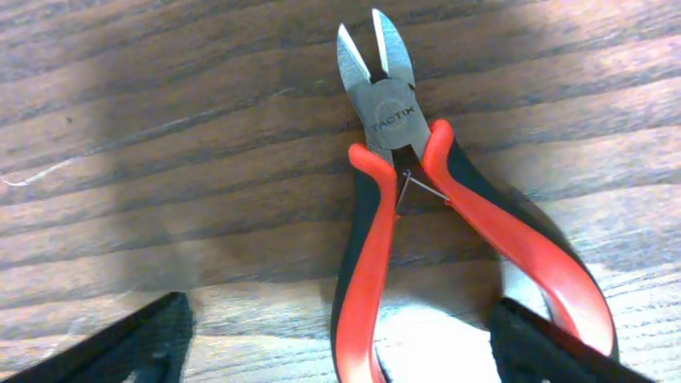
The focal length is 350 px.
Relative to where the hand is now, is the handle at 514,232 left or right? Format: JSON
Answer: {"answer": "right"}
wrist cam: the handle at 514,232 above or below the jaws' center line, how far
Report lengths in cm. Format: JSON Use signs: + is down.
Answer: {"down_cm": -2.9}
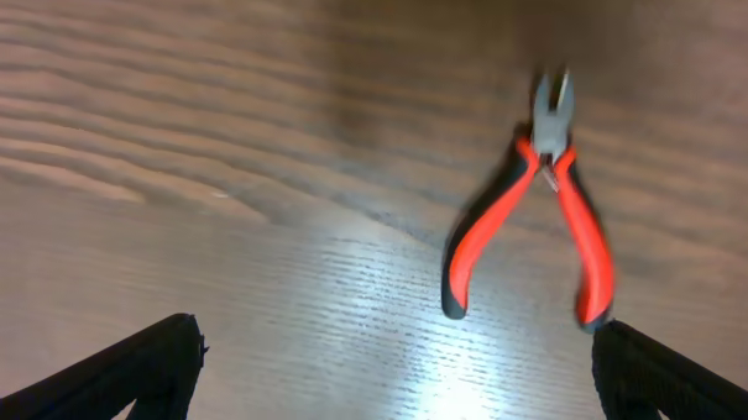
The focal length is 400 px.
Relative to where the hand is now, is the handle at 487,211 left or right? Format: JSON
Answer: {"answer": "right"}
